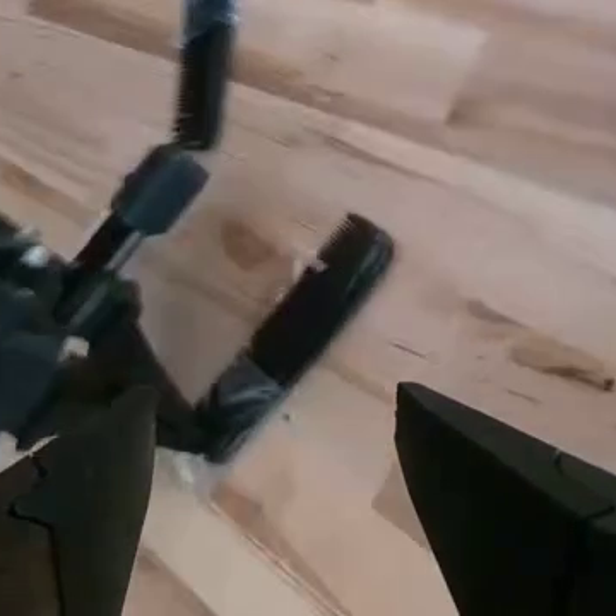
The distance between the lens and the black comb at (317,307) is 23 centimetres.
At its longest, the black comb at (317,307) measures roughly 13 centimetres.
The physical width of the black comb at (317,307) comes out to 3 centimetres.
